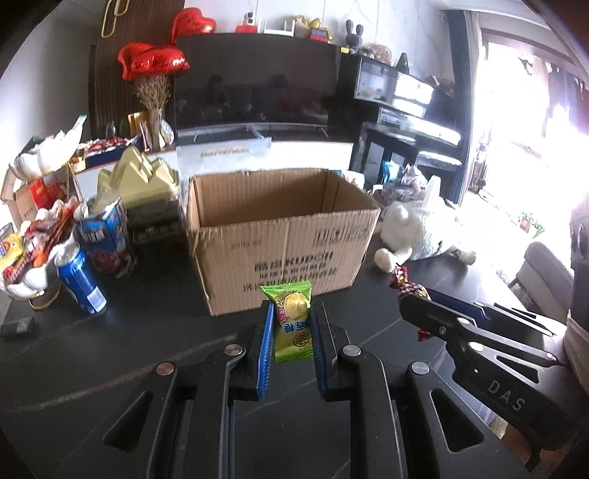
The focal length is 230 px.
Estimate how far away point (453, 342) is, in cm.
8.3
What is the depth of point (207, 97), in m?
1.18
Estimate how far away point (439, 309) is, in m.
0.11
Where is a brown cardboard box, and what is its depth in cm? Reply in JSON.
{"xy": [277, 227], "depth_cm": 23.2}
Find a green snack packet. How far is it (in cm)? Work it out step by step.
Pixel: (291, 298)
Opposite edges: (285, 283), (295, 360)
Apparent size = √((295 - 285)² + (360 - 283)²) = 78 px
Physical size ≈ 4.4 cm
Distance = focal length × physical size / apparent size = 230 × 4.4 / 78 = 13.0 cm
